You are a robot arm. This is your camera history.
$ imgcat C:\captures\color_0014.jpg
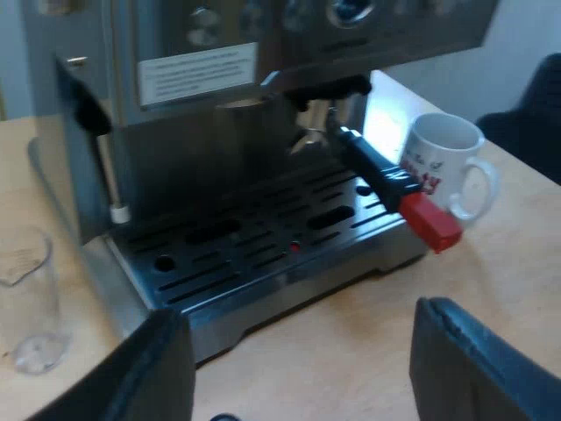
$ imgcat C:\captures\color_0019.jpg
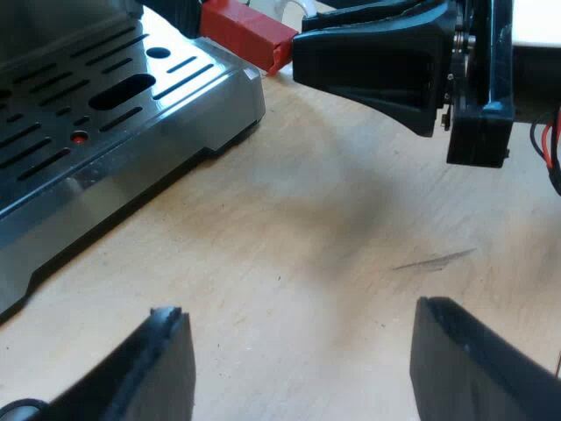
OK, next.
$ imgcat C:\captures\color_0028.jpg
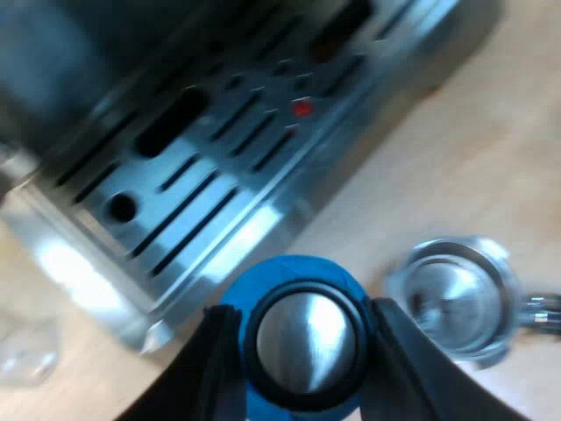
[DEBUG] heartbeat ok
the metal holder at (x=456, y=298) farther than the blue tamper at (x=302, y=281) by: 6.6 inches.
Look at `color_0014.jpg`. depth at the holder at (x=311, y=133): 18.4 inches.
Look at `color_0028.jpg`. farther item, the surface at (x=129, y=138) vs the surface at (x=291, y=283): The surface at (x=129, y=138).
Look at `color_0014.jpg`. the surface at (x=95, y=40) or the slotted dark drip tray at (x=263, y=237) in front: The surface at (x=95, y=40).
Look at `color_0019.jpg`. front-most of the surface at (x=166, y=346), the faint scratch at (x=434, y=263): The surface at (x=166, y=346).
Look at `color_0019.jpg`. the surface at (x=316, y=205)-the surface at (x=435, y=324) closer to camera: The surface at (x=435, y=324).
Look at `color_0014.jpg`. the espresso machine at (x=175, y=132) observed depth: 17.7 inches.
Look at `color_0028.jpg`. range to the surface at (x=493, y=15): 13.4 inches.
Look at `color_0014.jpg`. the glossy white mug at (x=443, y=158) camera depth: 22.5 inches.
